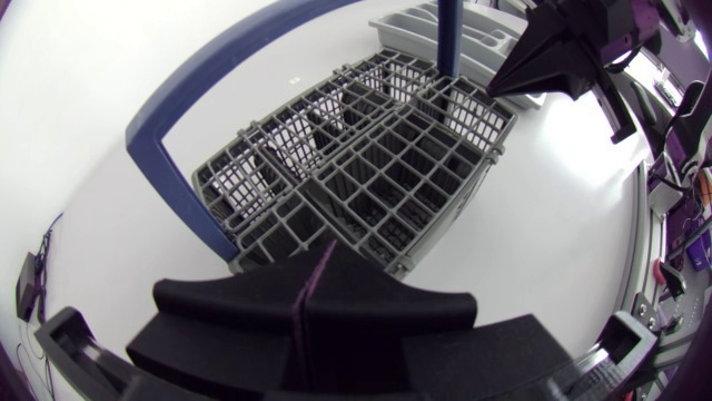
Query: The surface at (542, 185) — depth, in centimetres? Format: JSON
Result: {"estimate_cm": 25.1}
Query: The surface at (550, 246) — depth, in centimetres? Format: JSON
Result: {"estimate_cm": 20.8}
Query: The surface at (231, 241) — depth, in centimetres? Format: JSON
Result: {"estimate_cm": 13.1}
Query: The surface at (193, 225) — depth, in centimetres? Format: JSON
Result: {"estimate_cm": 9.8}
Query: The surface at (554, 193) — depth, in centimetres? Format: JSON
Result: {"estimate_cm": 24.2}
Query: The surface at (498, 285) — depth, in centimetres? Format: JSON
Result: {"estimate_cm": 19.9}
